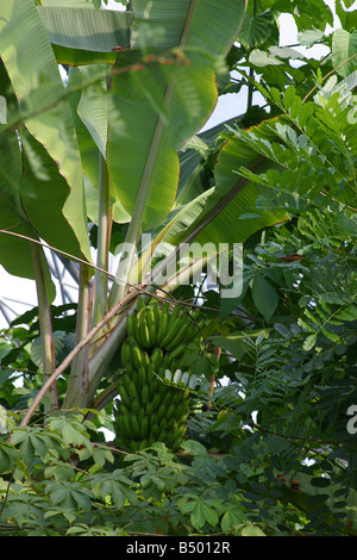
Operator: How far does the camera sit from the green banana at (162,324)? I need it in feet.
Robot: 13.9 feet
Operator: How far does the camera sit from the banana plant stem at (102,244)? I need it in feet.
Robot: 15.7 feet
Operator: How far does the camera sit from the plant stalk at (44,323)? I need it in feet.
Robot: 15.5 feet
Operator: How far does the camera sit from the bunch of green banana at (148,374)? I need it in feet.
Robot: 13.7 feet
